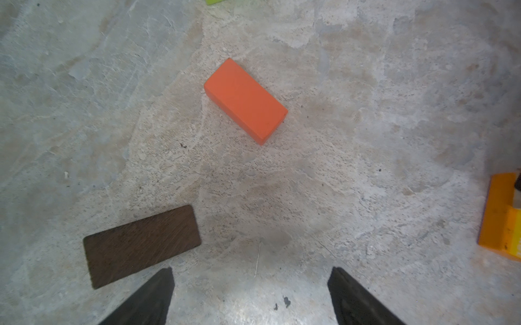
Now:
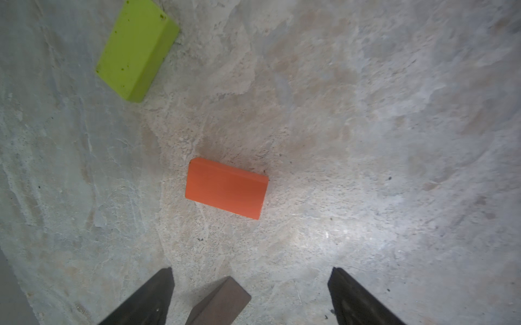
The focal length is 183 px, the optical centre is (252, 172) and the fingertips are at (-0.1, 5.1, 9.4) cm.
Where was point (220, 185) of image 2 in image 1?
[244, 91]
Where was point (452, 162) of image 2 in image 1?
[425, 179]
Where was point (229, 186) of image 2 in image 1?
[253, 96]
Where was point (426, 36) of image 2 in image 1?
[422, 84]
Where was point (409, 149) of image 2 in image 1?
[398, 153]
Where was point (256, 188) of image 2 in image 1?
[276, 109]
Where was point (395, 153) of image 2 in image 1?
[388, 151]
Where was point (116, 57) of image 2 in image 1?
out of view
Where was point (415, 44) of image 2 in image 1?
[415, 85]
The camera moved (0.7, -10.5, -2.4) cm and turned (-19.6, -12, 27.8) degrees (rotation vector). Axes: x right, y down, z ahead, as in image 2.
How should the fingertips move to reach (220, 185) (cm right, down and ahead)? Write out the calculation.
Same point in image 1: (244, 91)
Lens distortion: small
With the camera's turn undone = (244, 91) rotated by (19.6, 12, -27.8) degrees = (221, 11)
Parallax in y = 11 - 185 = -174 px
Pixels from centre = 11 - 172 = -161 px
Depth = (focal length * move down - pixels from centre * move ahead) / parallax = (183 * (-10.5) - (-161) * (-2.4)) / (-174) = (-1921.5 - 386.4) / (-174) = -2307.9 / (-174) = 13.3 cm
Right of the camera = (x - centre x) * depth / focal length = (220 - 252) * 13.3 / 183 = -2.3 cm
Down from the camera = (y - centre y) * depth / focal length = (185 - 172) * 13.3 / 183 = 0.9 cm
From the fingertips = (right, down, depth) - fingertips = (-2.3, 0.9, 13.3) - (-0.1, 5.1, 9.4) = (-2.2, -4.2, 3.9) cm
Between the fingers? no
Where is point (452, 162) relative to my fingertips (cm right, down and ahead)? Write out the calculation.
Same point in image 1: (425, 179)
Lens distortion: small
With the camera's turn undone = (425, 179) rotated by (19.6, 12, -27.8) degrees = (511, -28)
Parallax in y = -28 - 162 = -190 px
Pixels from centre = -28 - 172 = -200 px
Depth = (focal length * move down - pixels from centre * move ahead) / parallax = (183 * (-10.5) - (-200) * (-2.4)) / (-190) = (-1921.5 - 480) / (-190) = -2401.5 / (-190) = 12.6 cm
Right of the camera = (x - centre x) * depth / focal length = (452 - 252) * 12.6 / 183 = 13.8 cm
Down from the camera = (y - centre y) * depth / focal length = (162 - 172) * 12.6 / 183 = -0.7 cm
From the fingertips = (right, down, depth) - fingertips = (13.8, -0.7, 12.6) - (-0.1, 5.1, 9.4) = (13.9, -5.8, 3.2) cm
Between the fingers? no
